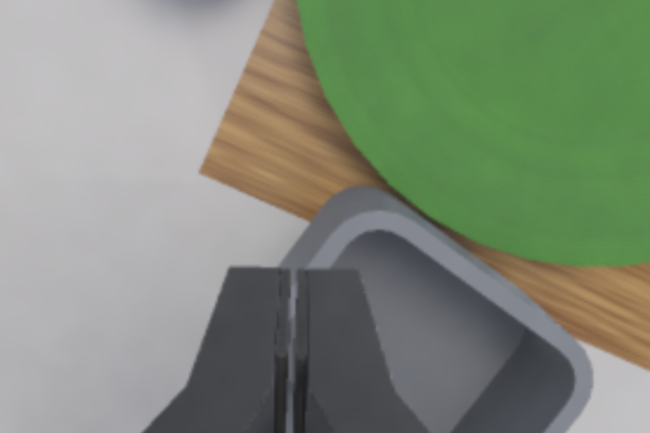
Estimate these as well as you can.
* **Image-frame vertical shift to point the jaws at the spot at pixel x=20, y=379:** Down
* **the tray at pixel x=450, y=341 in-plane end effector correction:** 65 mm to the right, 99 mm down
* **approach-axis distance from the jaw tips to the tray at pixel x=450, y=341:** 121 mm
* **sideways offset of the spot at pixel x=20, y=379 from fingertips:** 120 mm to the left
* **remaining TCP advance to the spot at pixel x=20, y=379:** 117 mm
